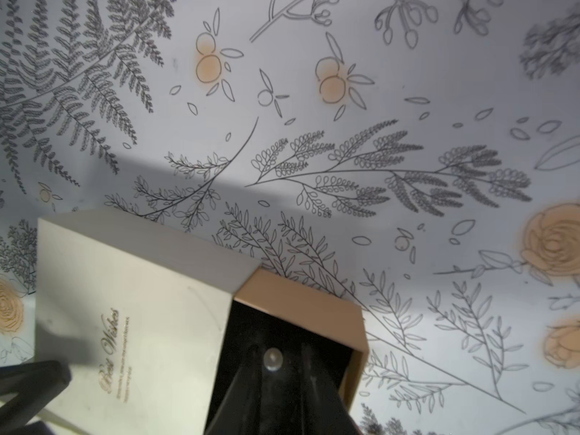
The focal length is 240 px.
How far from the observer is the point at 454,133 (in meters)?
0.098

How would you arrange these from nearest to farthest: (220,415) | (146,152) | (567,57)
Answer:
(220,415) < (567,57) < (146,152)

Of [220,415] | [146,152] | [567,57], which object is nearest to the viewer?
[220,415]

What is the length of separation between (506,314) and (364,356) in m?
0.069

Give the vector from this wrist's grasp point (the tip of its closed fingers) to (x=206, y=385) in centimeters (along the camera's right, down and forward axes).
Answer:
(-2.9, 1.1, 0.1)

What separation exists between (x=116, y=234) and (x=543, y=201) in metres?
0.172

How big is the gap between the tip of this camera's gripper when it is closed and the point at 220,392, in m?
0.032

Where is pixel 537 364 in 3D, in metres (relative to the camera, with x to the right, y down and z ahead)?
(0.101, 0.057, 0.105)

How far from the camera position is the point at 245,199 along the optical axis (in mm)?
118

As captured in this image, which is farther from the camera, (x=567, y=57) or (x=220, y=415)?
(x=567, y=57)

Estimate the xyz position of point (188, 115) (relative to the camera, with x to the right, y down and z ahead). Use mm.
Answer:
(-50, -46, 117)

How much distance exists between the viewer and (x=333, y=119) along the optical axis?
10.5 cm

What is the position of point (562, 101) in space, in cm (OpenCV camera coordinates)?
(9.5, -3.8, 9.0)

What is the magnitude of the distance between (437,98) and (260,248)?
0.094 meters

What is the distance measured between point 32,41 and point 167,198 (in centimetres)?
11.1

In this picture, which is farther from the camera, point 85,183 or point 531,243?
point 85,183

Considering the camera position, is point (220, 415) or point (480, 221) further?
point (480, 221)

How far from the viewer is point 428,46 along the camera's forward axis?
95mm

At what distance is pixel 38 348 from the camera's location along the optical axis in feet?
0.363

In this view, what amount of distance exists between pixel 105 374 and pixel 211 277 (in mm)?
69

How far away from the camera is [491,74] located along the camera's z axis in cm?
9.3

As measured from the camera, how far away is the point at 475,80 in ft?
0.308

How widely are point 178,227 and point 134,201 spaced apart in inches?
1.17

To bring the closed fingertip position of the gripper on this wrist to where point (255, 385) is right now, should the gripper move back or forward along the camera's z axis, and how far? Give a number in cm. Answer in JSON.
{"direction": "back", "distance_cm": 1.9}

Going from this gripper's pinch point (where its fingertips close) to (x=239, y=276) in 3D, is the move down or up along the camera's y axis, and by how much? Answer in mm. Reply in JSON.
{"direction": "up", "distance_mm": 29}

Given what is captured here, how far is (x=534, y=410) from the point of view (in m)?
0.108

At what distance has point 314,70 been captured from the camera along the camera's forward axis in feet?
0.339
